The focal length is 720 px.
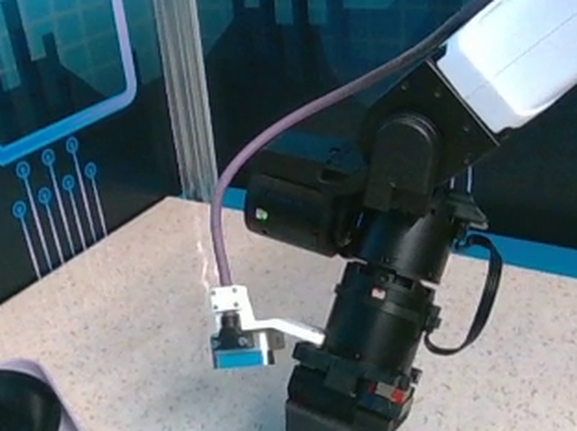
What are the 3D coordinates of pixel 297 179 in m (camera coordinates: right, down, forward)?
(0.005, -0.022, 0.443)

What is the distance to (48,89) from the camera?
2.499 ft

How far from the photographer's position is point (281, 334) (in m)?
0.448

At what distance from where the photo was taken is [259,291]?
0.727 meters

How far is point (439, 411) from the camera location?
0.555 metres

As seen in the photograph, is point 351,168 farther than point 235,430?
No

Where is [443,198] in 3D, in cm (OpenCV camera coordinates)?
(8.7, -1.0, 42.5)

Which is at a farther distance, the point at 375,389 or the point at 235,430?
the point at 235,430

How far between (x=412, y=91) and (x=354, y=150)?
0.257 feet

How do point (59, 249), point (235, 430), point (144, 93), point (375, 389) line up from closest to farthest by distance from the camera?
point (375, 389)
point (235, 430)
point (59, 249)
point (144, 93)

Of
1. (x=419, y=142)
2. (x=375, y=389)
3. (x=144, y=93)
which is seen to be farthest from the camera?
(x=144, y=93)

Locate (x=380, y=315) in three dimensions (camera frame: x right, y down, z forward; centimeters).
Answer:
(5.2, 5.8, 41.7)

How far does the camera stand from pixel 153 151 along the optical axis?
3.019 ft

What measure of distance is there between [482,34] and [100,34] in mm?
564

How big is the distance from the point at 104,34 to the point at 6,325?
0.350 m

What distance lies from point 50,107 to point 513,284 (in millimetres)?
511

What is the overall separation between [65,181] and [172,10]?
0.826ft

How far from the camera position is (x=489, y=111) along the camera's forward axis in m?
0.366

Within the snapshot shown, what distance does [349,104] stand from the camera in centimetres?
84.0

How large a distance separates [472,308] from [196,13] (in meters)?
0.487

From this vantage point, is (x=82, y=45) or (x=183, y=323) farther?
(x=82, y=45)

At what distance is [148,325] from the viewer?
26.94 inches

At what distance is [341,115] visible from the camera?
2.795ft
